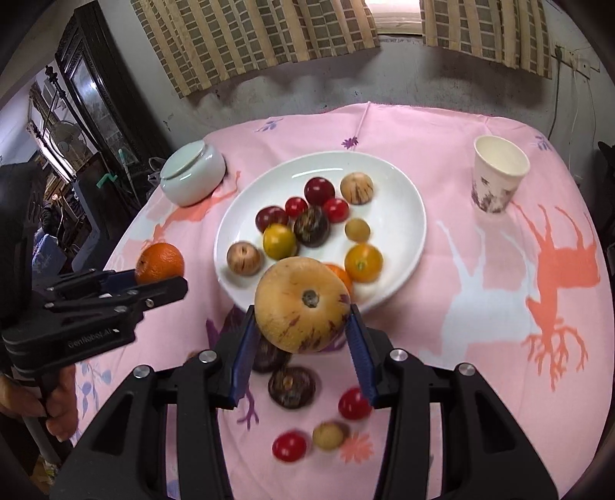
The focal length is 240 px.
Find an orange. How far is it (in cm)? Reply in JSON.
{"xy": [161, 261], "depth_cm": 15.3}
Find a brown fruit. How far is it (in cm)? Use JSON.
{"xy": [302, 304], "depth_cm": 10.3}
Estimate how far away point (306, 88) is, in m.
0.80
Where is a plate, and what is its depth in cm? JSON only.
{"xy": [396, 217], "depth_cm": 26.4}
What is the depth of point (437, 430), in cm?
13.6
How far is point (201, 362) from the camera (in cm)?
6.8
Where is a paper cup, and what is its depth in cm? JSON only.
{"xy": [492, 153], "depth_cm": 19.7}
